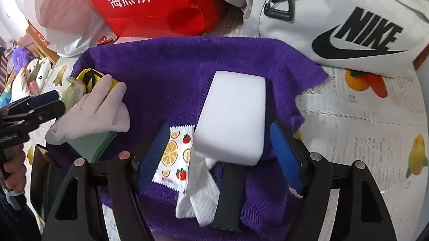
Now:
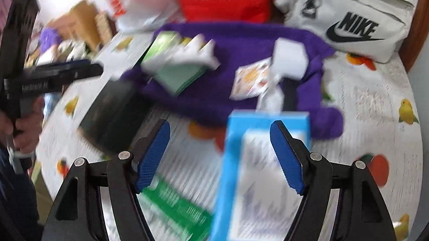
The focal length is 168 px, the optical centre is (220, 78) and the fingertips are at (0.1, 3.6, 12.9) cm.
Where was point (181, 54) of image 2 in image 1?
[75, 123]
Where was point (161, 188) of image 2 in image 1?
out of view
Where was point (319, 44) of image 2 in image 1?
[297, 70]
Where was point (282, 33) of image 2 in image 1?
[230, 51]
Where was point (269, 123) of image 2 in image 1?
out of view
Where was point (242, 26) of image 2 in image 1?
[166, 45]
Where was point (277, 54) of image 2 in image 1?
[208, 111]
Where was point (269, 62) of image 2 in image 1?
[195, 132]
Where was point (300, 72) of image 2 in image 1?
[251, 149]
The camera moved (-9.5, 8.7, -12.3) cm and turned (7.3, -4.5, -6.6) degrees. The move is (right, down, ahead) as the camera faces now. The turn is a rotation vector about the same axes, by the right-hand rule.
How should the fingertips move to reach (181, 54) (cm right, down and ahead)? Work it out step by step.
Match in image 1: (75, 123)
Lens distortion: too large to triangulate
Estimated depth ≈ 25.5 cm
Right of the camera ≈ -6.0 cm
Down from the camera ≈ -3.8 cm
From the fingertips = (right, down, depth) - fingertips = (-6.0, -3.8, 25.5) - (0.1, 3.6, 12.9) = (-6.1, -7.4, 12.6) cm
If I closed now, would that point be between the fingertips? no
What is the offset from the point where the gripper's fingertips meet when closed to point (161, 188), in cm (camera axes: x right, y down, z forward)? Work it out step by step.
Match in image 1: out of view, so can't triangulate
Estimated depth ≈ 17.9 cm
Right of the camera ≈ -7.9 cm
Down from the camera ≈ 14.9 cm
From the fingertips = (right, down, depth) - fingertips = (-7.9, 14.9, 17.9) - (0.1, 3.6, 12.9) = (-8.0, 11.3, 5.0) cm
If I closed now, would that point be between the fingertips? no
